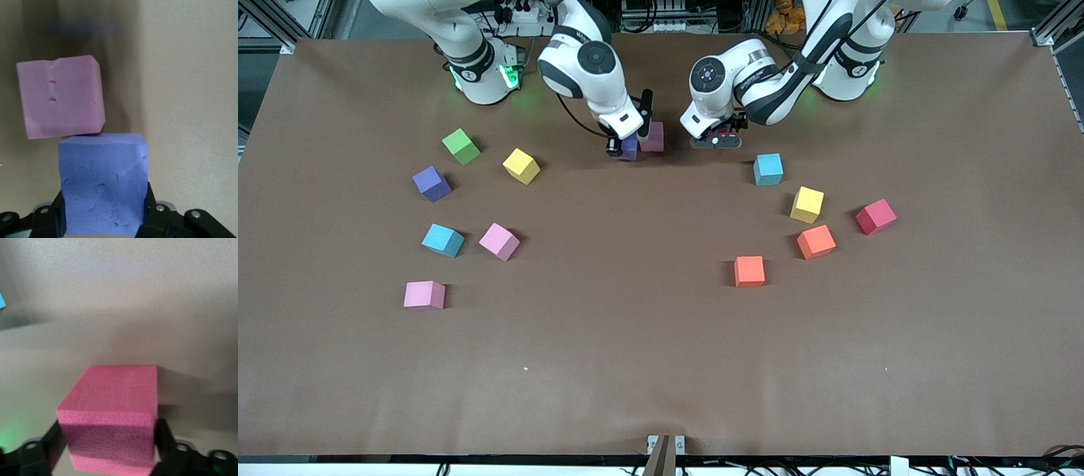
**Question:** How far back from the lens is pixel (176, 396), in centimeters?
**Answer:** approx. 16.5 cm

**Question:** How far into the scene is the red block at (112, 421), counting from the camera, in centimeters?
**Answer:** approx. 11.2 cm

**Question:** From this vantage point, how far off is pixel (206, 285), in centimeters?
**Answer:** approx. 12.4 cm

